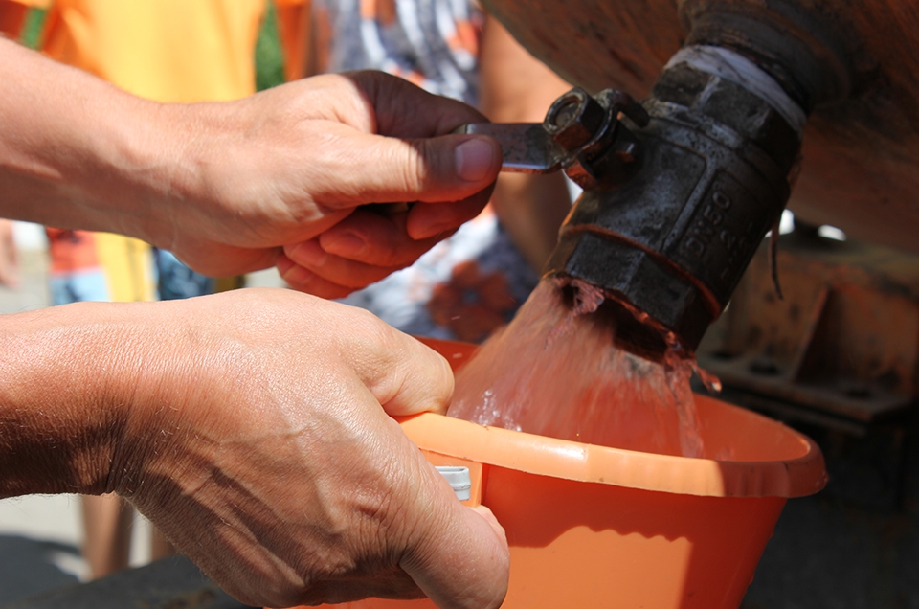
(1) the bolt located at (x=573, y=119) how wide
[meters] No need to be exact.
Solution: 0.02 m
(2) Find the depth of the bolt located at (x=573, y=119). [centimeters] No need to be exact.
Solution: 48 cm
